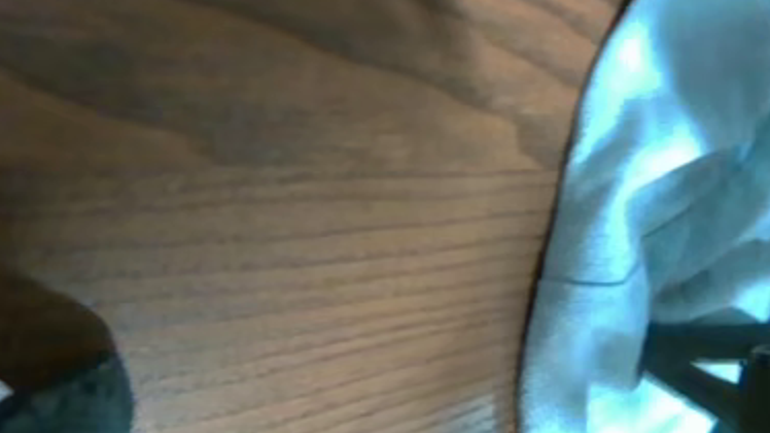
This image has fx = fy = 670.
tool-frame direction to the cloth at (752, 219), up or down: down
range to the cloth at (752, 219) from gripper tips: 13.8 centimeters
